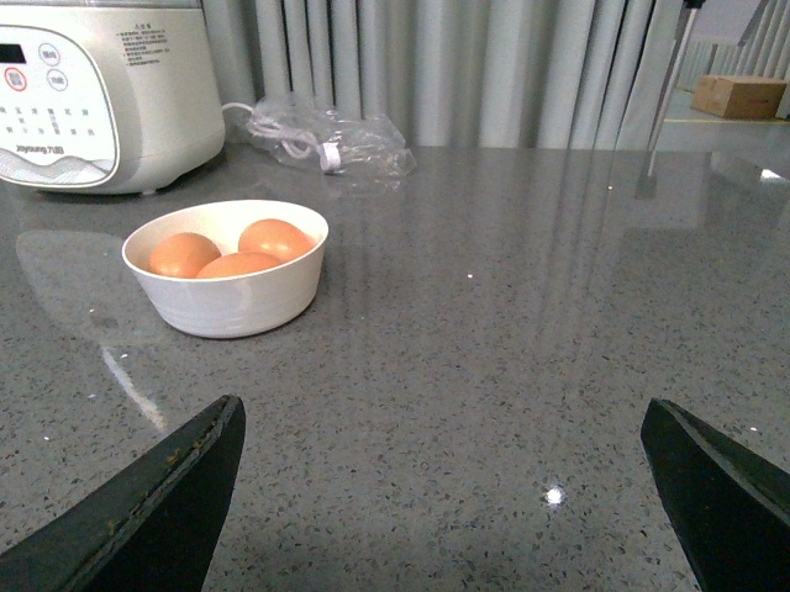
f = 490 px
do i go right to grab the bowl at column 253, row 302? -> no
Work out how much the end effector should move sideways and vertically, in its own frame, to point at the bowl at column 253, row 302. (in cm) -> 8.5 cm to the left and 6.3 cm down
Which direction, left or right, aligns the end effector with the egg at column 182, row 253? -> left
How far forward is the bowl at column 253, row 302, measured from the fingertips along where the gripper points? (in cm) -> 15.3 cm
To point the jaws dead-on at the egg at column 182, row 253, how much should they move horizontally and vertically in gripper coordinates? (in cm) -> 13.4 cm to the left and 5.0 cm down
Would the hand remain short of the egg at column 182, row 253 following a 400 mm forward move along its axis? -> no
